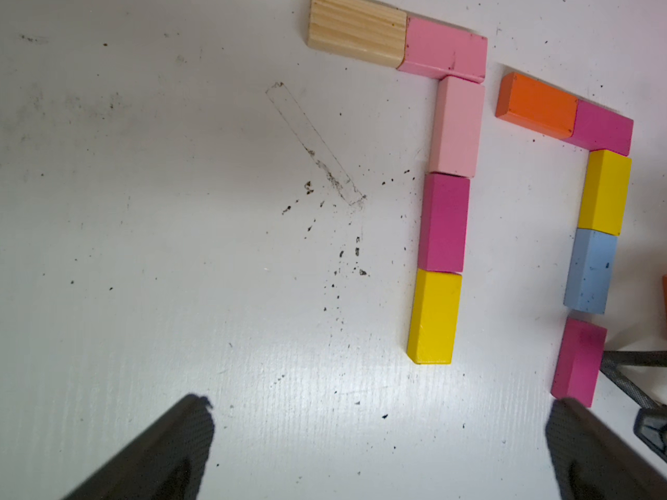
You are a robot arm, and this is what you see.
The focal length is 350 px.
> For the TCP to reach the orange block near column 538, row 107, what translation is needed in the TCP frame?
114 mm to the right / 39 mm up / 198 mm forward
> wrist camera vertical offset from the tool axis to the pink block near column 444, row 50
75 mm up
> How far do I shift left or right to line up with the pink block near column 444, row 50?
42 mm to the right
> For alignment with the glossy yellow block near column 437, row 287, would you move the gripper left or right?
right
> Which way is the blue block near column 590, row 270 from the fingertips, left or right, and how far?
164 mm to the right
> What is the projected distance from the fingertips to the pink block near column 444, row 50 along the approach direction?
approximately 190 mm
